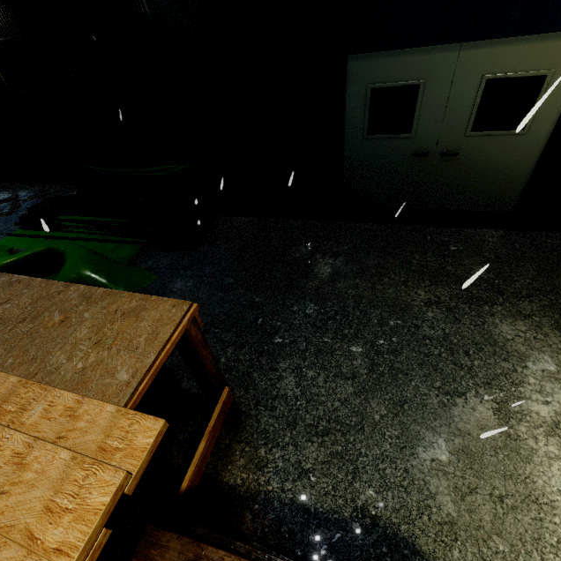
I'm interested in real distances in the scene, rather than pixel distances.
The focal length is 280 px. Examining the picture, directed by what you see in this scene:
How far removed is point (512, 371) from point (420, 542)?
6.48 ft

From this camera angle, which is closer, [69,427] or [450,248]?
[69,427]

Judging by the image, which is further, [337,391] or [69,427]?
[337,391]

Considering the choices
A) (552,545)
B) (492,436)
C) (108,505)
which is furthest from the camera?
(492,436)

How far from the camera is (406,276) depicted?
4304mm

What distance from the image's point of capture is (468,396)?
9.58ft

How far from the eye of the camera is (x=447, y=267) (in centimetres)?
434

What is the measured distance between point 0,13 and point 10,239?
43.0 ft

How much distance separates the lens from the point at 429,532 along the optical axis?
2.21 meters

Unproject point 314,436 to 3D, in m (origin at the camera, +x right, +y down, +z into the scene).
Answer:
(0.34, 1.55, 2.81)

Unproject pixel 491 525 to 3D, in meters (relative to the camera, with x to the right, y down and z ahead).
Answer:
(1.64, 1.91, 2.20)

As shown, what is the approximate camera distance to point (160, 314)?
6.00ft

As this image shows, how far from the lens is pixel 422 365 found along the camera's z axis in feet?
10.6

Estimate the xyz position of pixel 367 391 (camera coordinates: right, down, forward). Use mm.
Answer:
(948, 1210, 3077)

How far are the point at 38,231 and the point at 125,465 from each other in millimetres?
7739

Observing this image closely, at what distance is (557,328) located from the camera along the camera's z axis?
11.1ft

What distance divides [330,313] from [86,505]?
3.25 metres

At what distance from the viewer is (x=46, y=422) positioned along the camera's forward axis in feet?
4.38

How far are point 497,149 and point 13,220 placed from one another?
431 inches

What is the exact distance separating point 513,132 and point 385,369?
4125 mm

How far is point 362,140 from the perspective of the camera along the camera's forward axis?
4.93m

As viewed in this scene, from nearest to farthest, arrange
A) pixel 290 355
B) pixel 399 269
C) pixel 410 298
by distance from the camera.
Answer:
pixel 290 355, pixel 410 298, pixel 399 269

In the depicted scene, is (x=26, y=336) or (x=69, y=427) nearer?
(x=69, y=427)
